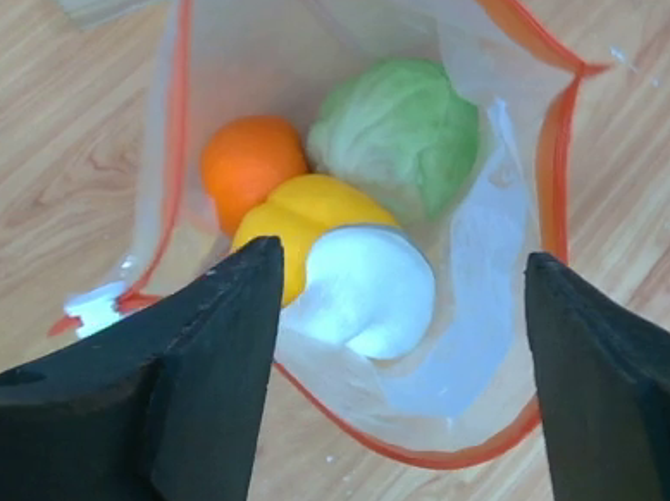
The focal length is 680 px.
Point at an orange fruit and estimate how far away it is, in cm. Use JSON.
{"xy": [254, 154], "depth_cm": 34.8}
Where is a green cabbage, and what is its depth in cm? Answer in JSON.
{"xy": [397, 135], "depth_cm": 34.2}
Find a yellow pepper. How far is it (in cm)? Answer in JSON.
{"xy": [309, 205], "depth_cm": 31.2}
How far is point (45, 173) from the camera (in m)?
0.415
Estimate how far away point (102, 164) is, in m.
0.419
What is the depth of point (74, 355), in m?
0.083
